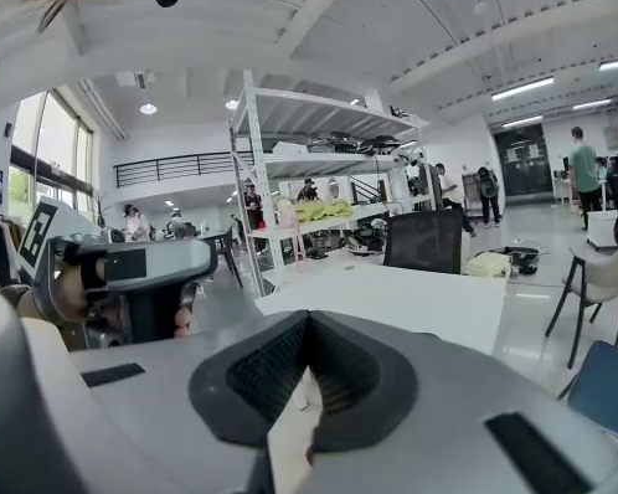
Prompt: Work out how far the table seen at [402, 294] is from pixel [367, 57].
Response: ~2.75 m

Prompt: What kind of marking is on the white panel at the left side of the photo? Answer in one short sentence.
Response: It has a black and white square marker pattern on it.

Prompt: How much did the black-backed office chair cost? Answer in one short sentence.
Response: The photo doesn't show the chair's price, so I can't tell.

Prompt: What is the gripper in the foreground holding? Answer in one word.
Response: Nothing

